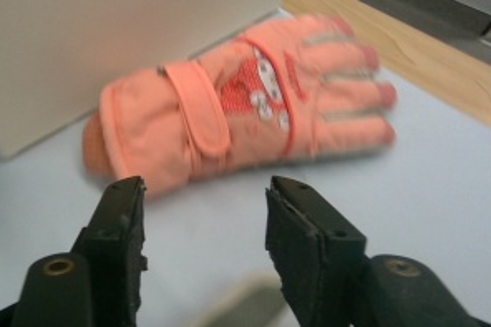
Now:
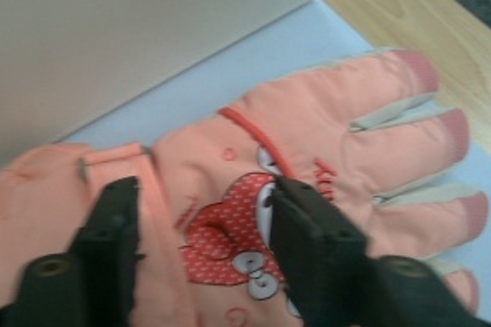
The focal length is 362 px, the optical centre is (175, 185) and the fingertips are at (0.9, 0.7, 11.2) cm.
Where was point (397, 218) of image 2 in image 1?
[336, 89]
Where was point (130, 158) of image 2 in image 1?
[186, 64]
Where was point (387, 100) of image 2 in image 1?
[320, 32]
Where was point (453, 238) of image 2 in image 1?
[370, 98]
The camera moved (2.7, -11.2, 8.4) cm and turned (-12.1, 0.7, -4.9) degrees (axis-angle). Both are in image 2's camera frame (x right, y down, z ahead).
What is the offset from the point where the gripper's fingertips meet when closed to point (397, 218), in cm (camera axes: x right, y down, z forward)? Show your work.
Match in image 1: (336, 89)
Lens distortion: small
Without the rotation = (336, 89) rotated by (12.1, -0.7, 4.9) degrees = (355, 18)
Disparity in y = 18 - 218 = -200 px
Pixels from centre = 18 - 185 = -167 px
Depth = (focal length * move down - pixels from centre * move ahead) / disparity = (362 * (-11.2) - (-167) * 8.4) / (-200) = (-4054.4 - (-1402.8)) / (-200) = -2651.6 / (-200) = 13.3 cm
Right of the camera = (x - centre x) * depth / focal length = (397 - 175) * 13.3 / 362 = 8.2 cm
Down from the camera = (y - centre y) * depth / focal length = (218 - 185) * 13.3 / 362 = 1.2 cm
From the fingertips = (right, down, depth) - fingertips = (8.2, 1.2, 13.3) - (0.9, 0.7, 11.2) = (7.3, 0.5, 2.1) cm
Is that point where the fingertips would close? no
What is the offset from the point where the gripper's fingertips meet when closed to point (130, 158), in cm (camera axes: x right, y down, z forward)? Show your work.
Match in image 1: (186, 64)
Lens distortion: small
Without the rotation = (186, 64) rotated by (12.1, -0.7, 4.9) degrees = (197, -27)
Disparity in y = -27 - 158 = -185 px
Pixels from centre = -27 - 185 = -212 px
Depth = (focal length * move down - pixels from centre * move ahead) / disparity = (362 * (-11.2) - (-212) * 8.4) / (-185) = (-4054.4 - (-1780.8)) / (-185) = -2273.6 / (-185) = 12.3 cm
Right of the camera = (x - centre x) * depth / focal length = (130 - 175) * 12.3 / 362 = -1.5 cm
Down from the camera = (y - centre y) * depth / focal length = (158 - 185) * 12.3 / 362 = -0.9 cm
From the fingertips = (right, down, depth) - fingertips = (-1.5, -0.9, 12.3) - (0.9, 0.7, 11.2) = (-2.4, -1.6, 1.1) cm
Is that point where the fingertips would close? no
